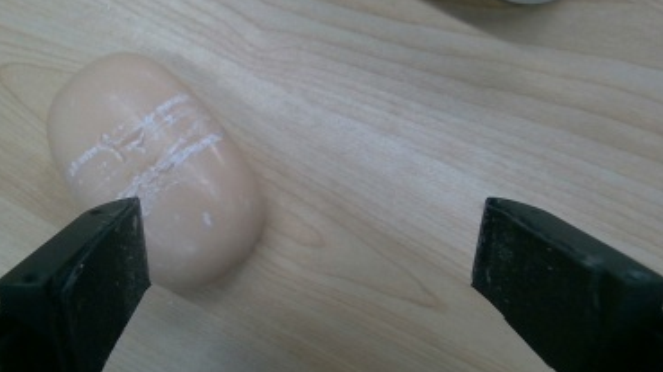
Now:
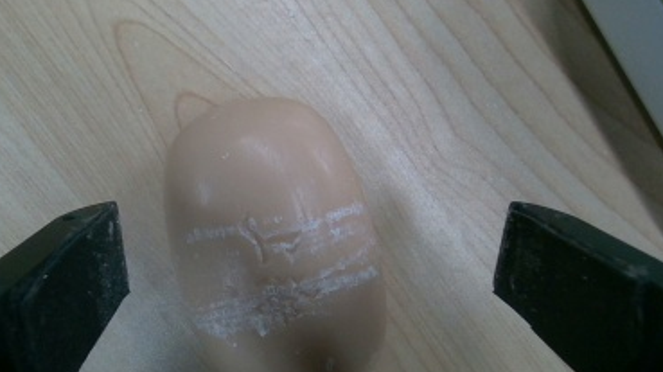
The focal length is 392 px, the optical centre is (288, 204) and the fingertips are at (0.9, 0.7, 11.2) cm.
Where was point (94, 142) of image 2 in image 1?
[10, 158]
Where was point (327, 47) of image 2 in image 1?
[143, 16]
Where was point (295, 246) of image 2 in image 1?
[142, 139]
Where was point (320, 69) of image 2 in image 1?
[144, 33]
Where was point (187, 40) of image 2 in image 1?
[47, 59]
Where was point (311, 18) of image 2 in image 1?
[124, 3]
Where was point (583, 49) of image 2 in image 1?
out of view
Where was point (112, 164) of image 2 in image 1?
[28, 167]
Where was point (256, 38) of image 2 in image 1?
[92, 35]
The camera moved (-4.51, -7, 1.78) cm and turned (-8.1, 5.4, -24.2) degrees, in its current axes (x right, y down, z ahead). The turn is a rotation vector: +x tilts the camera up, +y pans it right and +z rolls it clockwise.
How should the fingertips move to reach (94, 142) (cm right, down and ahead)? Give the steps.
Same point in image 1: (10, 158)
Lens distortion: small
With the camera's turn undone = (10, 158) rotated by (8.1, -5.4, 24.2) degrees = (-2, -38)
Disparity in y = -38 − 142 = -180 px
Pixels from centre = -38 − 204 = -242 px
Depth = (focal length × move down − pixels from centre × move ahead) ÷ disparity = (392 × (-7) − (-242) × 1.78) ÷ (-180) = (-2744 − (-430.76)) ÷ (-180) = -2313.24 ÷ (-180) = 12.9 cm
Right of the camera = (x − centre x) × depth ÷ focal length = (94 − 288) × 12.9 ÷ 392 = -6.4 cm
Down from the camera = (y − centre y) × depth ÷ focal length = (142 − 204) × 12.9 ÷ 392 = -2.0 cm
From the fingertips = (right, down, depth) − fingertips = (-6.4, -2.0, 12.9) − (0.9, 0.7, 11.2) = (-7.3, -2.7, 1.7) cm
Between the fingers? no
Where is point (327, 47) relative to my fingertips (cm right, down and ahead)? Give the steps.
Same point in image 1: (143, 16)
Lens distortion: small
With the camera's turn undone = (143, 16) rotated by (8.1, -5.4, 24.2) degrees = (200, -123)
Disparity in y = -123 − 47 = -170 px
Pixels from centre = -123 − 204 = -327 px
Depth = (focal length × move down − pixels from centre × move ahead) ÷ disparity = (392 × (-7) − (-327) × 1.78) ÷ (-170) = (-2744 − (-582.06)) ÷ (-170) = -2161.94 ÷ (-170) = 12.7 cm
Right of the camera = (x − centre x) × depth ÷ focal length = (327 − 288) × 12.7 ÷ 392 = 1.3 cm
Down from the camera = (y − centre y) × depth ÷ focal length = (47 − 204) × 12.7 ÷ 392 = -5.1 cm
From the fingertips = (right, down, depth) − fingertips = (1.3, -5.1, 12.7) − (0.9, 0.7, 11.2) = (0.4, -5.8, 1.5) cm
Between the fingers? no
